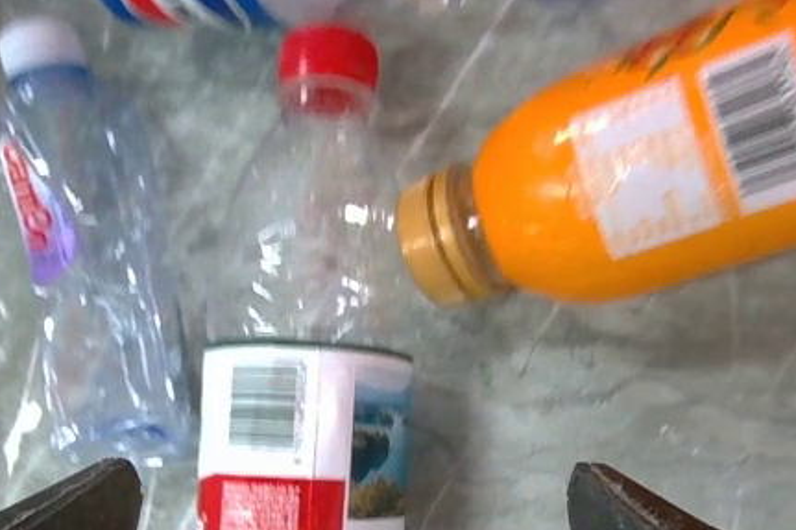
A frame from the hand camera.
fingers to the small orange bottle seen at 671,168 forward along the gripper's axis: 7.2 centimetres
L/R offset from the gripper to the small orange bottle seen at 671,168: 7.1 centimetres right
